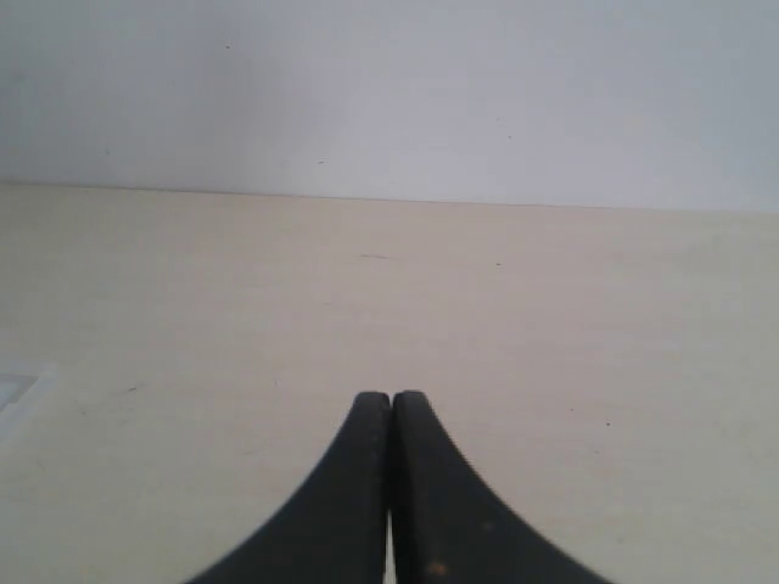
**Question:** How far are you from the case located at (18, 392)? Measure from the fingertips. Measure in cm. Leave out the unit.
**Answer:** 38.7

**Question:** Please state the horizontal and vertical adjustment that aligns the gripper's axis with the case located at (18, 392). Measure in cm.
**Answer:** left 24.7, then down 15.1

